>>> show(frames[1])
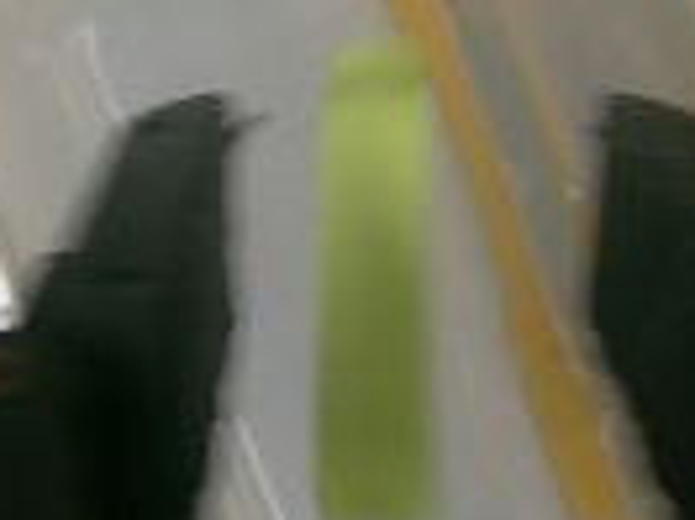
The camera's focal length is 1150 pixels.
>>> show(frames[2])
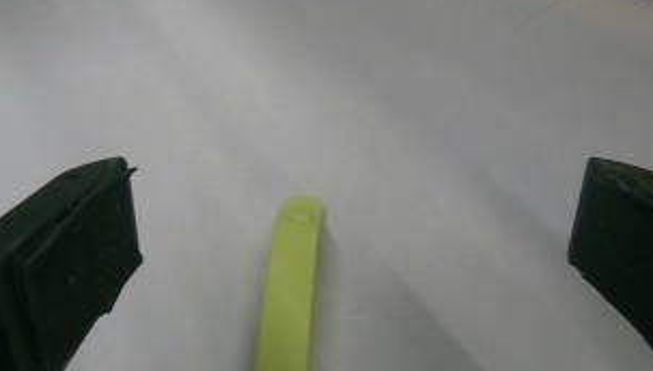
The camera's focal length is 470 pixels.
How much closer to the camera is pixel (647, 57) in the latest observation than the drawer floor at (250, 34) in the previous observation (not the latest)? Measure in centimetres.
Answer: 20 cm
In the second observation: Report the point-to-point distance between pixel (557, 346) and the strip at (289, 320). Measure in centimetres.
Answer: 7 cm
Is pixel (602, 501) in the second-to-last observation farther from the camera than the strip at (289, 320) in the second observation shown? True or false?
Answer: true
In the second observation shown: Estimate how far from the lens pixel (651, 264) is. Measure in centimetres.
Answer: 8 cm
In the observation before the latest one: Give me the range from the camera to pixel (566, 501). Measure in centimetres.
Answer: 40 cm
